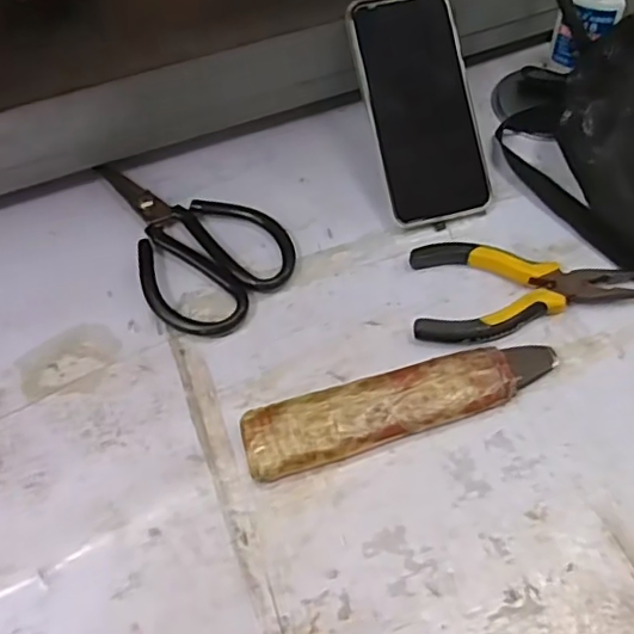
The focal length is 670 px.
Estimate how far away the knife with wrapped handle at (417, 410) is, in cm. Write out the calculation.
Edges: (244, 452), (557, 357)
Real size ≈ 19.2 cm
Size in the image = √((557 - 244)² + (452 - 357)²) = 327 px
Depth = focal length × real size / size in the image = 670 × 19.2 / 327 = 39.3 cm
